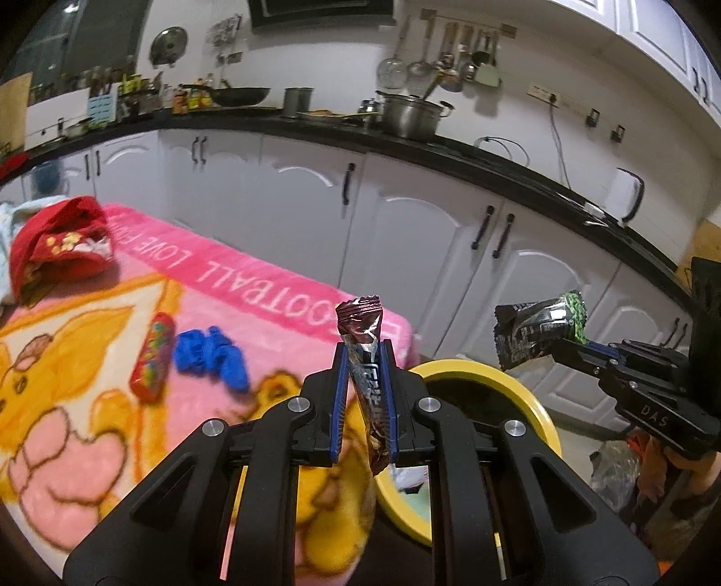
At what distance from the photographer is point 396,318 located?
36.1 centimetres

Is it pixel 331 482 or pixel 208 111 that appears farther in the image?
pixel 208 111

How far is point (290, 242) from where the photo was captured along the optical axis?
0.962 metres

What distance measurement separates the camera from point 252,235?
1.035m

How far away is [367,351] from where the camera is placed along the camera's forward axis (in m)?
0.112

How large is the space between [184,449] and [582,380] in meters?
1.064

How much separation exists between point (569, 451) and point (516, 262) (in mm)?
821

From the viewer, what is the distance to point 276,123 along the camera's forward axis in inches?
29.52

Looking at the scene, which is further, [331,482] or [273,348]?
[273,348]

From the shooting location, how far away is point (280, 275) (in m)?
0.382

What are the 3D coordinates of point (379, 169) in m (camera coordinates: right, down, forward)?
(0.051, -0.317, 0.705)

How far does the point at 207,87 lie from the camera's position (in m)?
0.852

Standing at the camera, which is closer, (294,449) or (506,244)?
(294,449)

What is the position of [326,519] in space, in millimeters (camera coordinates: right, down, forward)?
(-25, 168, 148)

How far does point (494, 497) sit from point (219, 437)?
79 mm

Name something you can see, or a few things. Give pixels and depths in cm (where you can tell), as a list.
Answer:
- kettle (629,198)
- red candy wrapper (153,359): 19.1 cm
- yellow bin (527,397): 33.3 cm
- clear plastic bag (618,473)
- pink blanket (253,279): 36.2 cm

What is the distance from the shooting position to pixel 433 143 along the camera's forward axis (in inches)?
38.04

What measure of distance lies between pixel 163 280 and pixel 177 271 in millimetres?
28
